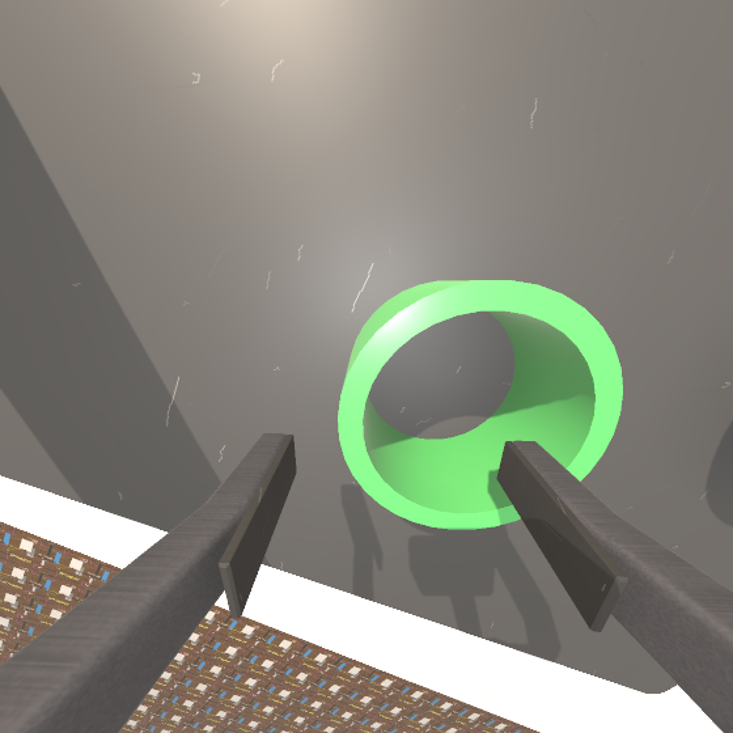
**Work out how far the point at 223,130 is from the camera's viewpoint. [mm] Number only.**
100

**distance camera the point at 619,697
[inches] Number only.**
8.8

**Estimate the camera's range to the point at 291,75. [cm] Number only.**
9.4

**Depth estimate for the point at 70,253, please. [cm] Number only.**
11.4

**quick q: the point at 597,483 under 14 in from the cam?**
yes

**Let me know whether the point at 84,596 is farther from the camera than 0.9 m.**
yes

